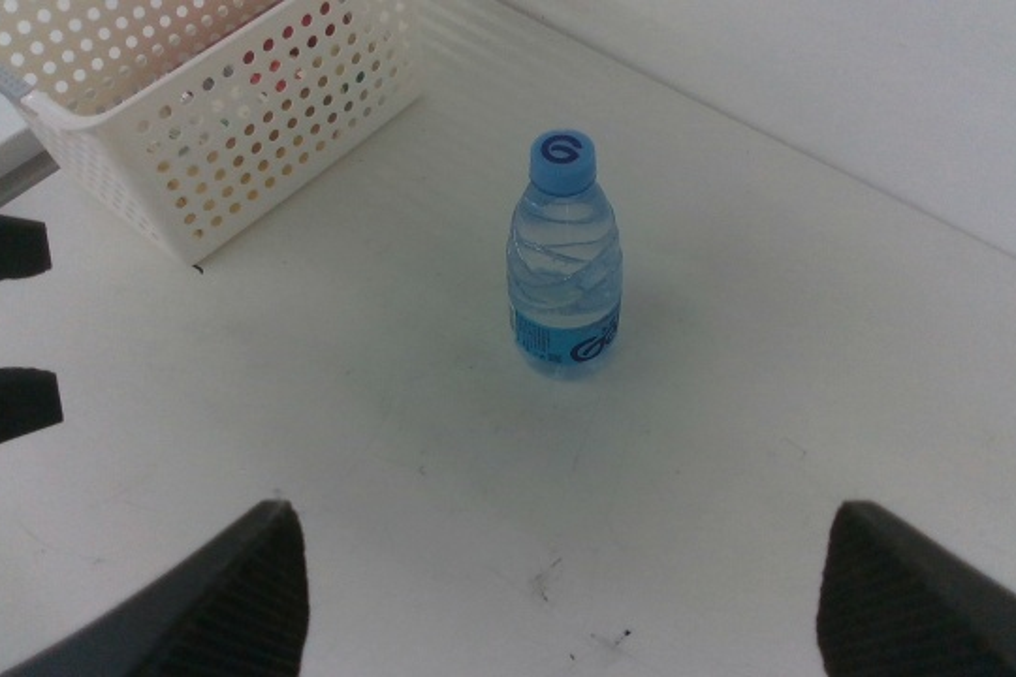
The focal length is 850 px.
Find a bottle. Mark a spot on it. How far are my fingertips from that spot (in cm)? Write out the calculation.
Where the fingertips would meet: at (564, 564), depth: about 11.9 cm
Bottle: at (565, 251), depth: about 43.9 cm
Ahead = object depth - fingertip depth = 43.9 - 11.9 = 32.0 cm
Right of the fingertips: about 1.8 cm
Down from the fingertips: about -7.6 cm
Total distance = sqrt(ahead^2 + right^2 + down^2) = sqrt(32.0^2 + 1.8^2 + (-7.6)^2) = 32.9 cm
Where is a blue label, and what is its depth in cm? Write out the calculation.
Position in the image: (561, 346)
Edge pixels: (517, 337), (616, 332)
Size in the image = sqrt((616 - 517)^2 + (337 - 332)^2) = 99 px
Actual size: about 6.1 cm
Distance from the camera = focal length * actual size / size in the image = 850 * 6.1 / 99 = 52.4 cm
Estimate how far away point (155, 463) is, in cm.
51.2
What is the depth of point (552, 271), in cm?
45.2
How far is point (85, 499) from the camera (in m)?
0.502
